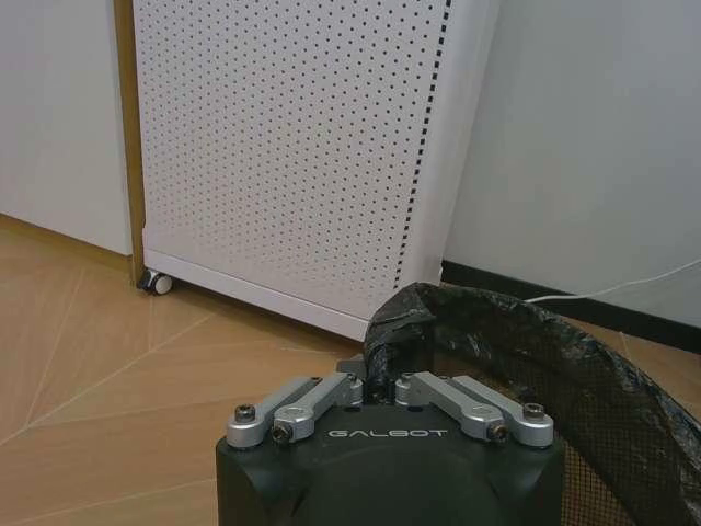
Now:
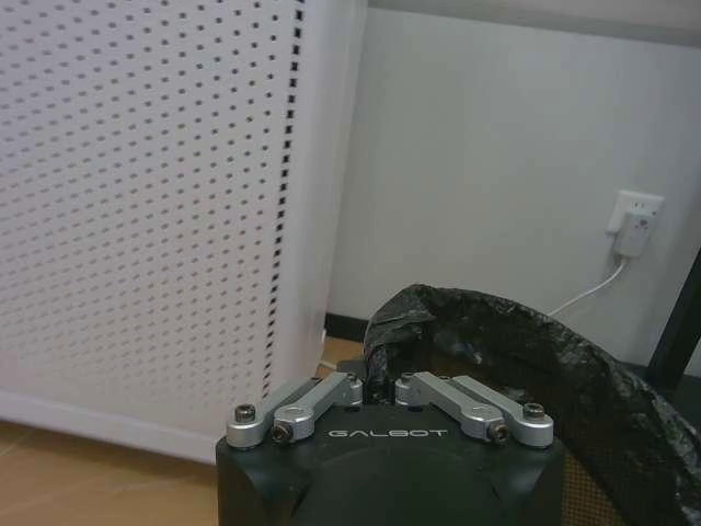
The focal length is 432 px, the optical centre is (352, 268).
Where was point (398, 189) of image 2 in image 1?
[519, 149]
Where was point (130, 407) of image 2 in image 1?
[295, 288]
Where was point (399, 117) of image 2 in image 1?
[526, 83]
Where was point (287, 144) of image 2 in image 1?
[432, 89]
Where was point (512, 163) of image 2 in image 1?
[636, 126]
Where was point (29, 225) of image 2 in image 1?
[246, 149]
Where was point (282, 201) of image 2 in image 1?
[424, 133]
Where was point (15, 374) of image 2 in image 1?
[222, 258]
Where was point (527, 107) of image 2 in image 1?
[658, 71]
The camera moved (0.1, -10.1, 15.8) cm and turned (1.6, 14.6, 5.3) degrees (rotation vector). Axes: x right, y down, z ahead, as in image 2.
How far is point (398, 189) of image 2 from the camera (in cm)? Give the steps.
Same point in image 1: (519, 149)
Lens distortion: small
Without the rotation = (519, 149) rotated by (-1.6, -14.6, -5.3) degrees = (391, 159)
Shift in y = 159 - 189 = -30 px
Pixels from centre = 159 - 268 = -109 px
Depth = (focal length * move down - pixels from centre * move ahead) / shift = (432 * (-10.1) - (-109) * 15.8) / (-30) = (-4363.2 - (-1722.2)) / (-30) = -2641 / (-30) = 88.0 cm
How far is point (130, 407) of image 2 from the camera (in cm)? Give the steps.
Same point in image 1: (295, 288)
Lens distortion: small
Without the rotation = (295, 288) rotated by (-1.6, -14.6, -5.3) degrees = (179, 313)
Shift in y = 313 - 407 = -94 px
Pixels from centre = 313 - 268 = 45 px
Depth = (focal length * move down - pixels from centre * move ahead) / shift = (432 * (-10.1) - 45 * 15.8) / (-94) = (-4363.2 - 711) / (-94) = -5074.2 / (-94) = 54.0 cm
